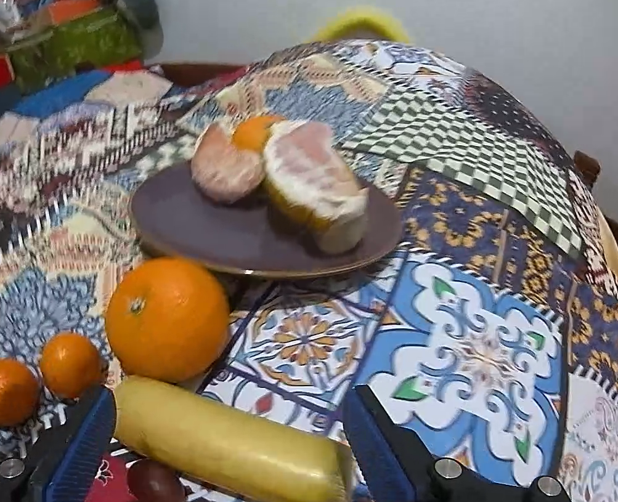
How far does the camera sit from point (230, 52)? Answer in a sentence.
The estimated depth of point (230, 52) from the camera is 141.8 centimetres.
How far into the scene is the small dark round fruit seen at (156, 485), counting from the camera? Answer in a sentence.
In camera coordinates, the small dark round fruit seen at (156, 485) has a depth of 12.3 centimetres.
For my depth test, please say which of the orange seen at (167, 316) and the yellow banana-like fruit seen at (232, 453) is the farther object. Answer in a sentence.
Measured from the camera, the farther of the orange seen at (167, 316) and the yellow banana-like fruit seen at (232, 453) is the orange.
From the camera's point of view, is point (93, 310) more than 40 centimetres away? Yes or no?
no
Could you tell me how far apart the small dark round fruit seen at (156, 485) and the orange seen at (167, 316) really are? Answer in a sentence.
The vector from the small dark round fruit seen at (156, 485) to the orange seen at (167, 316) has a length of 7.4 centimetres.
